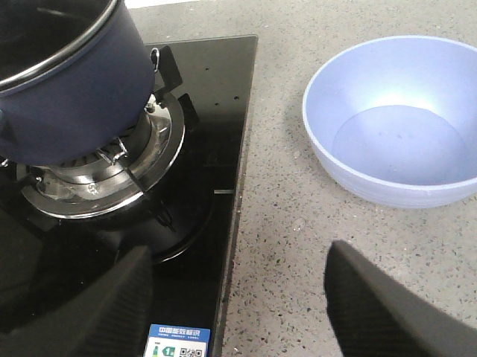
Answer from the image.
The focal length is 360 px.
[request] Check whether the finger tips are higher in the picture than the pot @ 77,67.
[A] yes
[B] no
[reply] [B] no
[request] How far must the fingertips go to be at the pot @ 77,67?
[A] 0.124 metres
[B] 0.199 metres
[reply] [B] 0.199 metres
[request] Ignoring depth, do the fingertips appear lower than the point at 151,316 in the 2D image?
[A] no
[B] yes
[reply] [A] no
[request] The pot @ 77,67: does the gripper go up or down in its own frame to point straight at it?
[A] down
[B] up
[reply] [B] up
